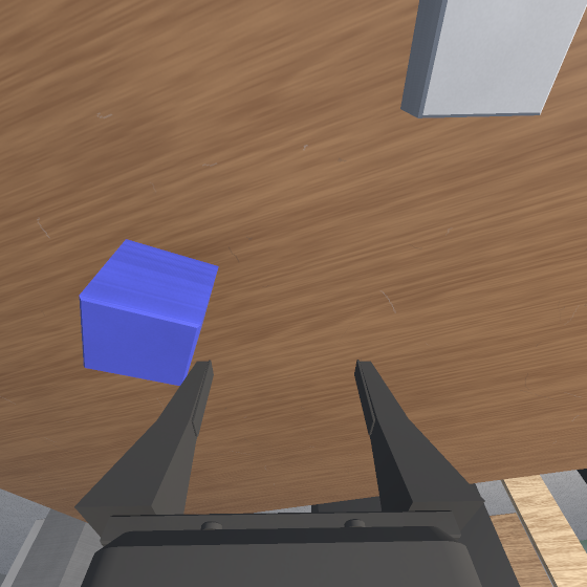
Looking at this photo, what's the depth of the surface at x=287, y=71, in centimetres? About 11 cm
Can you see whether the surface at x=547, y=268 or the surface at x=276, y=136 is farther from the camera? The surface at x=547, y=268
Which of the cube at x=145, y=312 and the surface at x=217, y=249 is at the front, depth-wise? The cube at x=145, y=312
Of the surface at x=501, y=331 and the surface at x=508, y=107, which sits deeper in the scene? The surface at x=501, y=331
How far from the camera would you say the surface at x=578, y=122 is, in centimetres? About 12 cm
